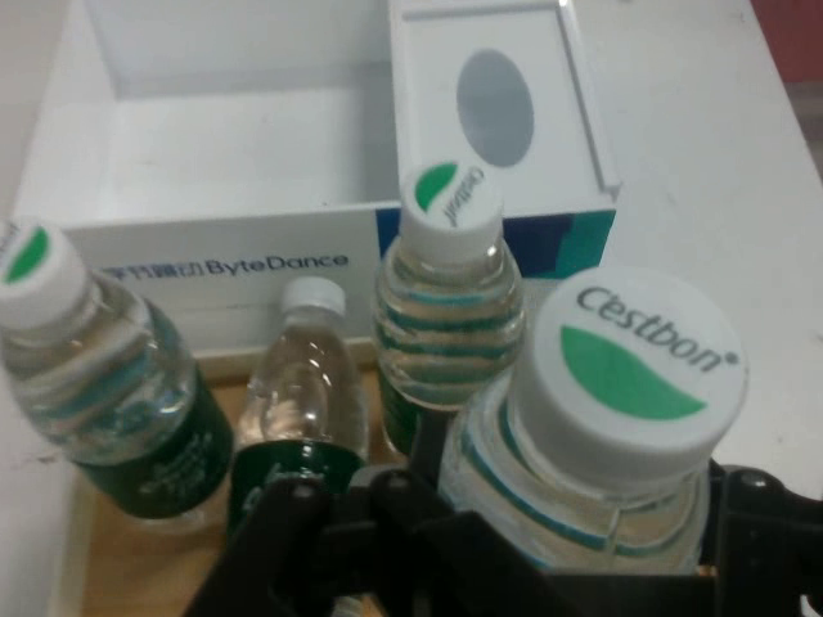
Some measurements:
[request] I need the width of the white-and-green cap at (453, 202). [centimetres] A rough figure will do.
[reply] 3cm
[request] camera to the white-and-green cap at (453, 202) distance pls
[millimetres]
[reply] 258mm
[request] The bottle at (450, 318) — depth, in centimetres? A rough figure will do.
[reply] 28cm
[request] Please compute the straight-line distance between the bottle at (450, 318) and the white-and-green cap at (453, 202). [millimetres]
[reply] 43mm
